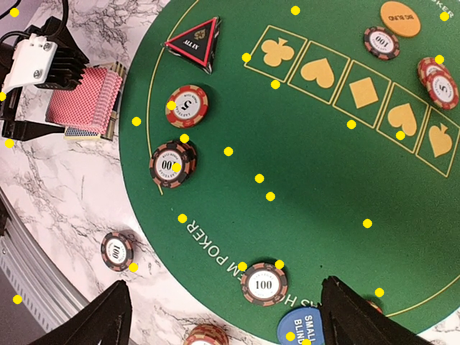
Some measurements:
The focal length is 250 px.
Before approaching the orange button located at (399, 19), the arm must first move 19.0 centimetres right and 15.4 centimetres up.
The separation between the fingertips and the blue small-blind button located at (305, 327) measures 14.1 centimetres.
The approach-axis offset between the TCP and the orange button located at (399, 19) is 17.6 centimetres.
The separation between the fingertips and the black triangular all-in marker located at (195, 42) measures 22.7 centimetres.
